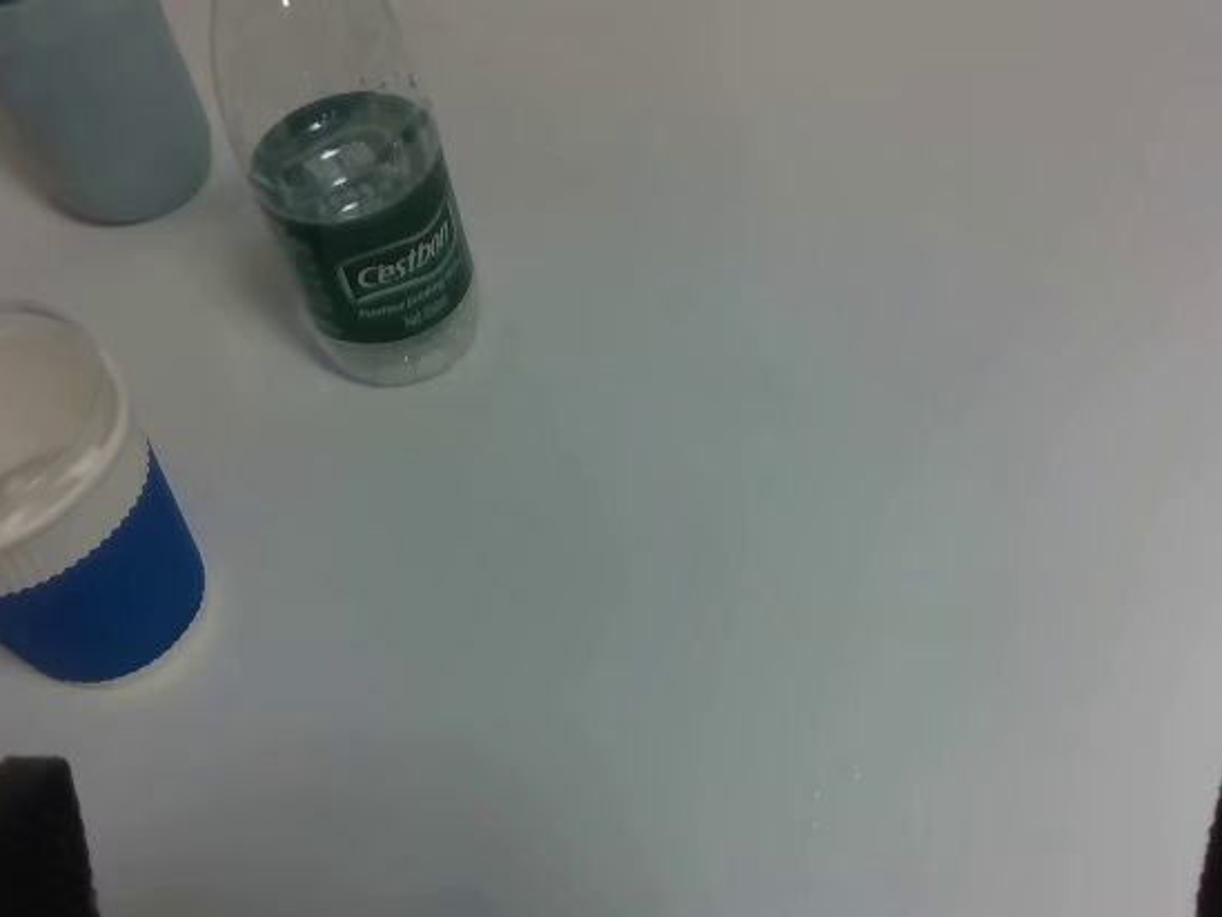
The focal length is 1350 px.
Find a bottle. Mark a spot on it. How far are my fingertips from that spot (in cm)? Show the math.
Where the fingertips would meet: pixel (649, 870), depth ~ 12.0 cm
Bottle: pixel (328, 112), depth ~ 36.3 cm
Forward = object depth - fingertip depth = 36.3 - 12.0 = 24.3 cm
Right of the fingertips ~ -8.0 cm
Down from the fingertips ~ -14.2 cm
Straight-line distance = sqrt(forward**2 + right**2 + down**2) = sqrt(24.3**2 + (-8.0)**2 + (-14.2)**2) = 29.3 cm
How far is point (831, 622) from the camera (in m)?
0.379
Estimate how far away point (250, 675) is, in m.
0.376
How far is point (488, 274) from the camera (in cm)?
47.1
